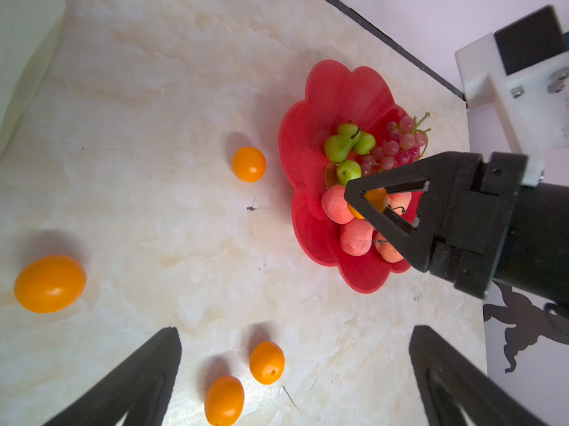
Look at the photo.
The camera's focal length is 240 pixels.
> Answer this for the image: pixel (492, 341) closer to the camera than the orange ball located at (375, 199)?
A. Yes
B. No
B
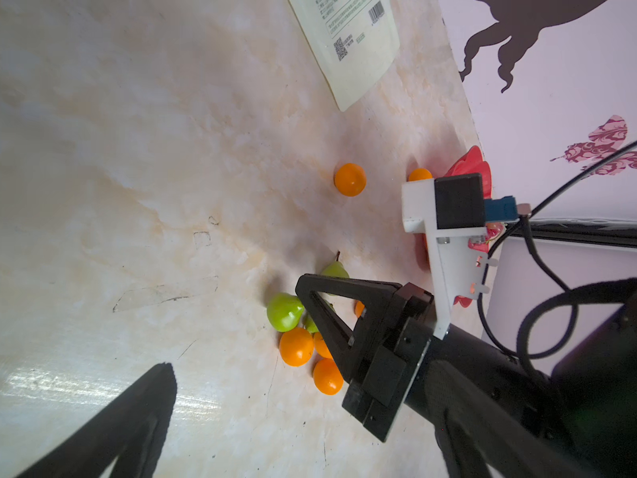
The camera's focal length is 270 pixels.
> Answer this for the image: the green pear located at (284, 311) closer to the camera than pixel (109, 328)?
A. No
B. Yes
A
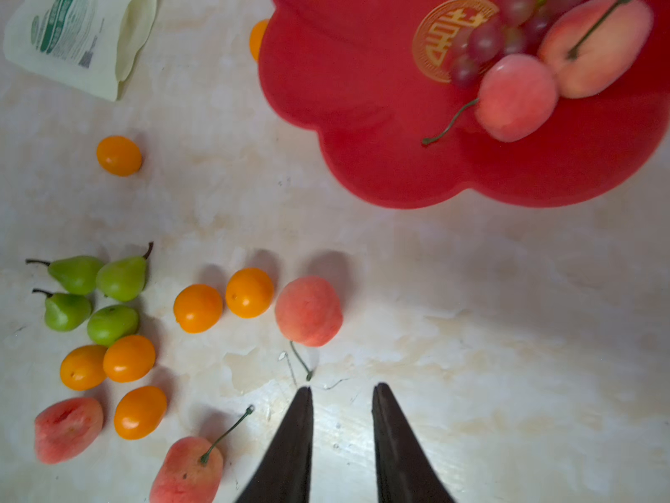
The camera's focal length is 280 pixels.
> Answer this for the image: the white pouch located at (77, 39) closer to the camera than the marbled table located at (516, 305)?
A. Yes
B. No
B
